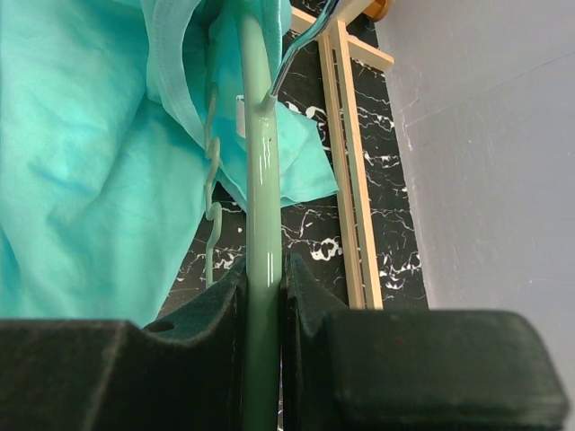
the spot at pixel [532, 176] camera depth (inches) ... 16.6
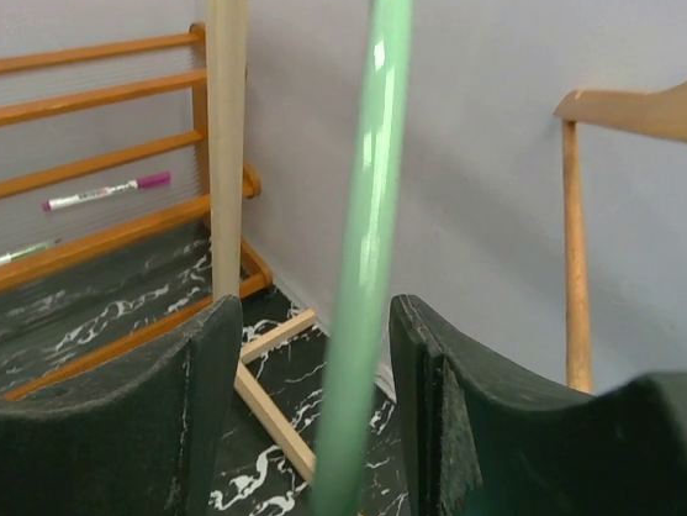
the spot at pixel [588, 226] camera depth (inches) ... 14.9
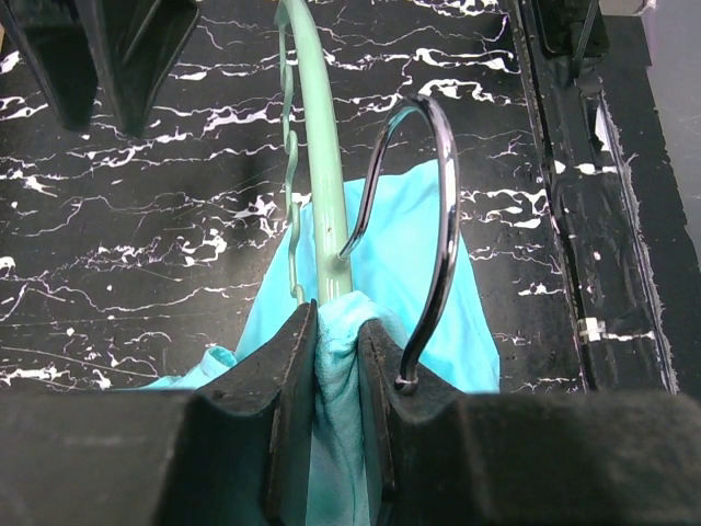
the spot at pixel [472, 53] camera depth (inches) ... 17.8
